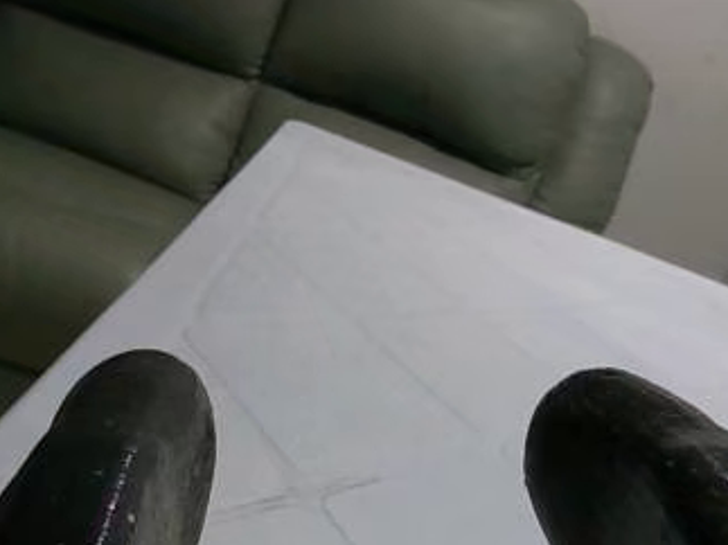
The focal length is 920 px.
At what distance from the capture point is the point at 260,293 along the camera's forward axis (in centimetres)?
44.8

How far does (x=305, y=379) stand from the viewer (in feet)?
1.238

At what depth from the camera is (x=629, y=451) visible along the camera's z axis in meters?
0.086

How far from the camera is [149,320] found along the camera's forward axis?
0.373m

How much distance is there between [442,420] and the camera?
395 millimetres

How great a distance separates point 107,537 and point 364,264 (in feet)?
1.627

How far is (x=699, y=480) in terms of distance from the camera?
76 millimetres

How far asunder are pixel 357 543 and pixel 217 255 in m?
0.229

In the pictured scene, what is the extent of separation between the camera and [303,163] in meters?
0.751

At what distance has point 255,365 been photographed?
0.371 metres

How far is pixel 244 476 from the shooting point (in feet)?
0.959

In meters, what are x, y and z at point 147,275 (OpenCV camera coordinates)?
(-0.100, 0.002, 0.419)

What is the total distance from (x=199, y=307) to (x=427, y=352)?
0.403 feet

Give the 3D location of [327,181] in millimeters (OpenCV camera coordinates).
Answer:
(-28, -71, 729)

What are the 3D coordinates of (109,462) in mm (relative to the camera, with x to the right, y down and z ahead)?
(-20, 15, 72)

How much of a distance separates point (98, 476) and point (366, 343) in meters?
0.373
